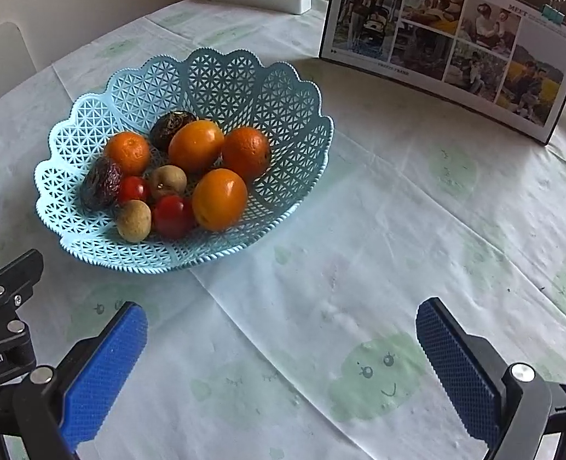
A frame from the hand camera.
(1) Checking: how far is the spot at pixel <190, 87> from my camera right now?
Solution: Approximately 0.283 metres.
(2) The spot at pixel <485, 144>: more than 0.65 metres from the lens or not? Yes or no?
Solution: No.
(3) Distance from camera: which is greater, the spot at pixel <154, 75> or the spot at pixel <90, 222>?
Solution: The spot at pixel <154, 75>.
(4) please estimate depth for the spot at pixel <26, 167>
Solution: Approximately 0.270 metres.
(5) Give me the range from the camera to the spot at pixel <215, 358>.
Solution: Approximately 0.188 metres.
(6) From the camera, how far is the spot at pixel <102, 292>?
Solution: Approximately 0.207 metres.
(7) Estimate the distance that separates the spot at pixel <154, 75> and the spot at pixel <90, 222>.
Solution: Approximately 0.151 metres.
